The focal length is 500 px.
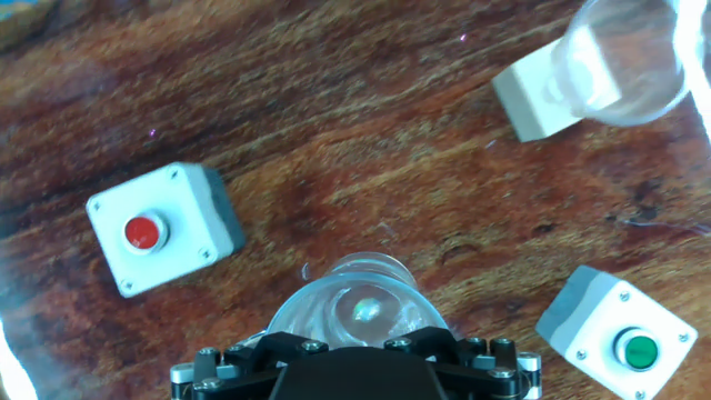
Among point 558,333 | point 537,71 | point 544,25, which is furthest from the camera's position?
point 544,25

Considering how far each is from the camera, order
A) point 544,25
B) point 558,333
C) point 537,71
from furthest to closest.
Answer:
point 544,25 > point 558,333 > point 537,71

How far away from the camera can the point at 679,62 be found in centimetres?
28.6

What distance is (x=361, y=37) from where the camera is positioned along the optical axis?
0.43 m

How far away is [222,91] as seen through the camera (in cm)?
43.6

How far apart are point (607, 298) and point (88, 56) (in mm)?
465

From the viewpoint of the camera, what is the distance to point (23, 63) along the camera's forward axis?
17.30 inches

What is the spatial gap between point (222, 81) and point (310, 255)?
169 millimetres

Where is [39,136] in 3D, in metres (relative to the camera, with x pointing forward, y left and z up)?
(0.443, 0.282, 0.062)

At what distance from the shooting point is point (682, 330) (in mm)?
363

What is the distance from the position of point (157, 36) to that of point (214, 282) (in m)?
0.22

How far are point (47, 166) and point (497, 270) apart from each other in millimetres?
406

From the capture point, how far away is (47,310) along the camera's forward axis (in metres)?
0.45

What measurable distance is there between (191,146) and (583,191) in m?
0.34

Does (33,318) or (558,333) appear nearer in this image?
(558,333)

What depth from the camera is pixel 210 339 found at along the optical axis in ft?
1.47

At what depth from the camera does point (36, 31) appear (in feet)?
1.44

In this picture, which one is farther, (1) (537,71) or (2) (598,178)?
(2) (598,178)

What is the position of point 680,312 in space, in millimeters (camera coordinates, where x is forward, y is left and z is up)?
(437, -278, -92)

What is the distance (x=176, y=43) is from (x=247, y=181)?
0.13 meters

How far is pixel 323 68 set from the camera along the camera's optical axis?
1.419ft

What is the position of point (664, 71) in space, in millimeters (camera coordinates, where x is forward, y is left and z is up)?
(297, -180, 80)
